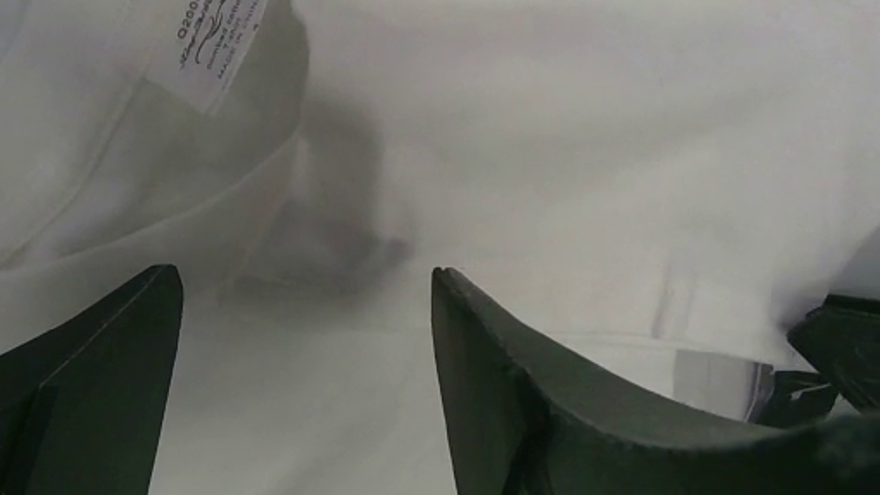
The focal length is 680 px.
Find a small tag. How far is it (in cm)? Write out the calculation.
Position in the image: (209, 35)
Endpoints: (183, 6), (253, 39)
Span in the image = √((253 - 183)² + (39 - 6)²) = 77 px
Physical span ≈ 1.6 cm
Depth = focal length × physical span / span in the image = 680 × 1.6 / 77 = 14.1 cm
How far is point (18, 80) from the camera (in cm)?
13.8
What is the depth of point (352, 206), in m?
0.165
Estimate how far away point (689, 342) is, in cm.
20.6
